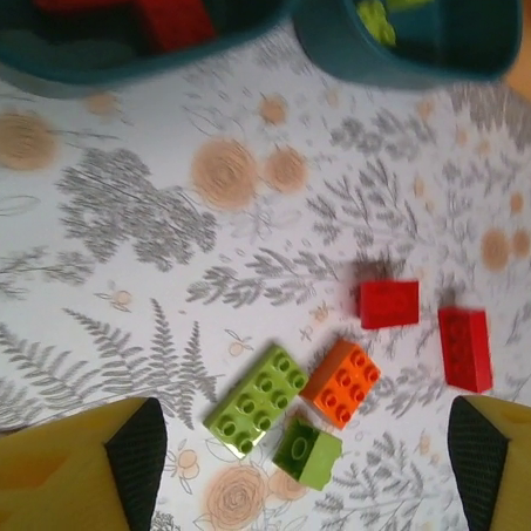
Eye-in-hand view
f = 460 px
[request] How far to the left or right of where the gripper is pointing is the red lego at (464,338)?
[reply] Right by 12.5cm.
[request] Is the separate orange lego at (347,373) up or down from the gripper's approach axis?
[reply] Down.
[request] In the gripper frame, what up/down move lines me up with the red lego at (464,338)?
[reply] Down by 14.2cm.
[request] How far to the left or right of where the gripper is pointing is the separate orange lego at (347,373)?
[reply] Right by 2.9cm.
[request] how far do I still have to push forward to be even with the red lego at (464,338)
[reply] 21.7cm.
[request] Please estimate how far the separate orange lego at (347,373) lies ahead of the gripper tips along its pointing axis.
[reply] 16.1cm.
